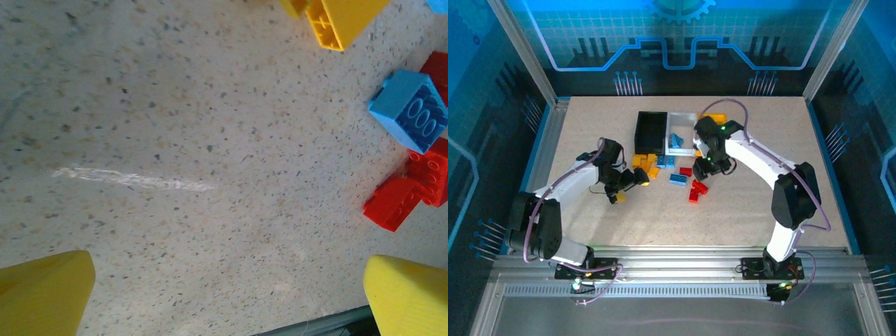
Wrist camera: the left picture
distance from camera to the blue lego near (413,113) = 17 cm
shallower of the spot at pixel (77,321) and the spot at pixel (426,116) = the spot at pixel (77,321)
3D distance between the blue lego near (413,113) and the yellow lego near (343,17) = 9 cm
the spot at pixel (267,234) or the yellow lego near (343,17) in front = the yellow lego near (343,17)
